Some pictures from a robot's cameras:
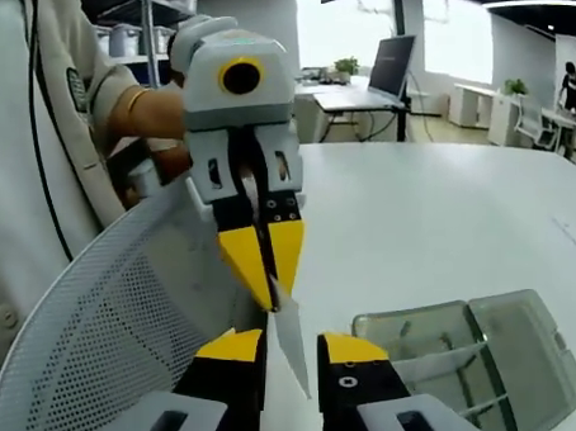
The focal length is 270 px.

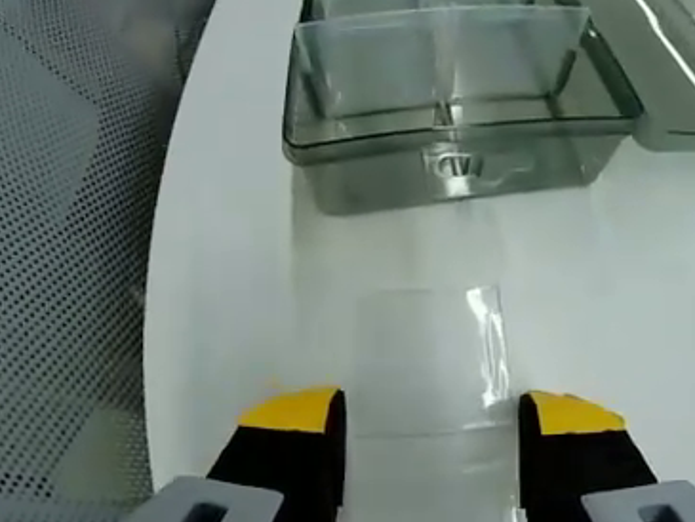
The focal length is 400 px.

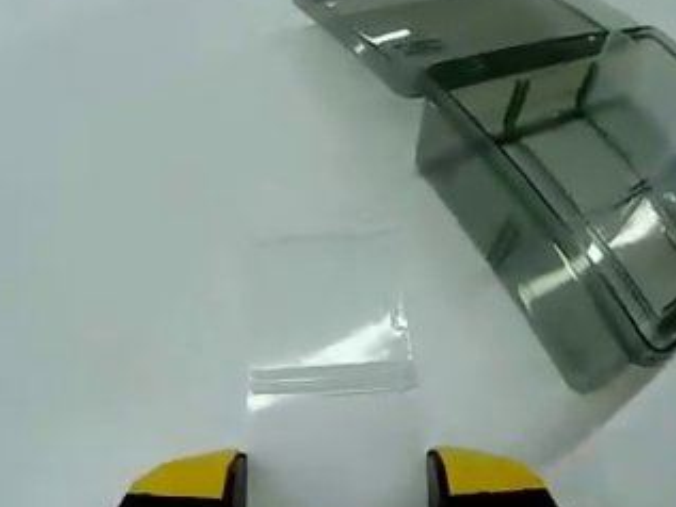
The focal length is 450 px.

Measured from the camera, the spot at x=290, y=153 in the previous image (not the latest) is 11 centimetres away.
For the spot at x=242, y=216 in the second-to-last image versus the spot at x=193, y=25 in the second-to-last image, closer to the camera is the spot at x=242, y=216 in the second-to-last image.
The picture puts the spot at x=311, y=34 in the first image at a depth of 374 centimetres.
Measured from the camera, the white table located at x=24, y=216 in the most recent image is 17 centimetres away.
